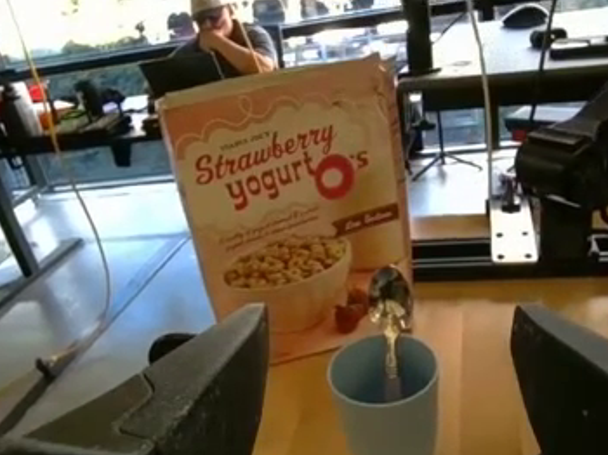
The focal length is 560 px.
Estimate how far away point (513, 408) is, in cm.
47.0
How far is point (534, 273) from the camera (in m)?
0.64
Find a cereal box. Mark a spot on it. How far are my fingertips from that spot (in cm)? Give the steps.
Where the fingertips would meet: pixel (389, 324), depth ≈ 11.0 cm
Cereal box: pixel (284, 139), depth ≈ 49.1 cm
Ahead = object depth − fingertip depth = 49.1 − 11.0 = 38.1 cm
Right of the fingertips ≈ -5.6 cm
Down from the fingertips ≈ -9.4 cm
Distance = √(ahead² + right² + down²) = √(38.1² + (-5.6)² + (-9.4)²) = 39.6 cm
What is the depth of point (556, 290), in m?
0.61
